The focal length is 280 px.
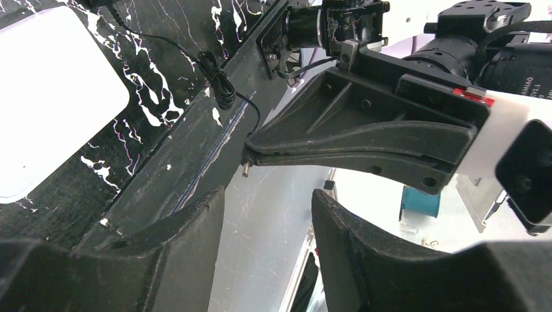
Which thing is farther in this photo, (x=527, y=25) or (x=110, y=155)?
(x=527, y=25)

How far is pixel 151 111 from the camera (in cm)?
25.5

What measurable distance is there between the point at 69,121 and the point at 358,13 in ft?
1.18

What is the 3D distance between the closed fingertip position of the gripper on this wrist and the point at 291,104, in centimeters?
6.4

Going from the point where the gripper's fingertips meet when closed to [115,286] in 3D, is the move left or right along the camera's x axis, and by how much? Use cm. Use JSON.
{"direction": "left", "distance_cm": 2.6}

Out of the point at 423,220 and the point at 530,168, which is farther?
the point at 423,220

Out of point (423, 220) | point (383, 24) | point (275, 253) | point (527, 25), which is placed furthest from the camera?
point (423, 220)

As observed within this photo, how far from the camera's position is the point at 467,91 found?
0.15 m

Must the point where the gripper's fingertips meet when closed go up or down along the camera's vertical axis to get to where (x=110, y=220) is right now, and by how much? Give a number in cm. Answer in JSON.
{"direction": "down", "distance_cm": 3.4}

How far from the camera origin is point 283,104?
1.632ft

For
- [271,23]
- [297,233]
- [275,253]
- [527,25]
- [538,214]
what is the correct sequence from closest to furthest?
[538,214] < [527,25] < [271,23] < [275,253] < [297,233]

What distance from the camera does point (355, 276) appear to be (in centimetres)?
7.0

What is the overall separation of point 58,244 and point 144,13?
0.19 meters

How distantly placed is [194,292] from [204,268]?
0.043 feet

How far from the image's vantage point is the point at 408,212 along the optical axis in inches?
102.23

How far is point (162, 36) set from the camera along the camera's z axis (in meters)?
0.25

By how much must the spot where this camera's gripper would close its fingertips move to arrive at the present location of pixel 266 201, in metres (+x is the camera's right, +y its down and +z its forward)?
(-0.005, 0.057, 0.339)

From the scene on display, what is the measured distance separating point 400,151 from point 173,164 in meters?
0.22

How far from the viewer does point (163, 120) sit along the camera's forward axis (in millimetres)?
269

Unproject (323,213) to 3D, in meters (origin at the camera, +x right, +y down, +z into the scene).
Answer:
(0.020, 0.021, 0.110)

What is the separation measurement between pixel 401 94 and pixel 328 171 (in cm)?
67.7

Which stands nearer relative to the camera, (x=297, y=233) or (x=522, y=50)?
(x=522, y=50)

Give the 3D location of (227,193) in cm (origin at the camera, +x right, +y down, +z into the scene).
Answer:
(-5.8, 4.7, 37.9)

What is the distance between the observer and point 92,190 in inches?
8.47

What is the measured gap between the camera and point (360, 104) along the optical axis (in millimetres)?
179

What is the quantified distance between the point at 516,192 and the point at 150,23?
0.29 metres

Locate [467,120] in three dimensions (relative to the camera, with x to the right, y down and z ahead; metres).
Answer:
(0.105, -0.020, 0.149)
